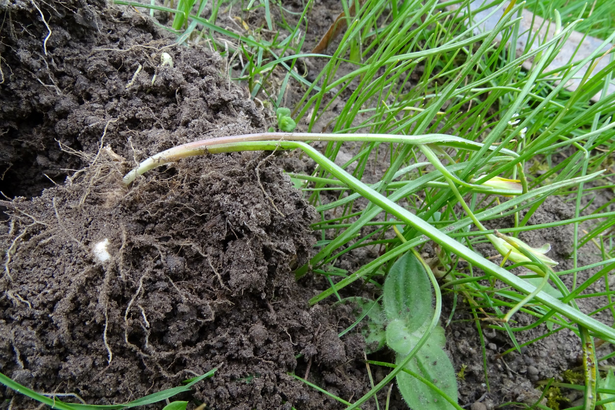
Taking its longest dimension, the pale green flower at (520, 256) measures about 26 mm.
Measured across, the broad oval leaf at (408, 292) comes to 22 mm.
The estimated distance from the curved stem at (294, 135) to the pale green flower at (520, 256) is 94 mm.
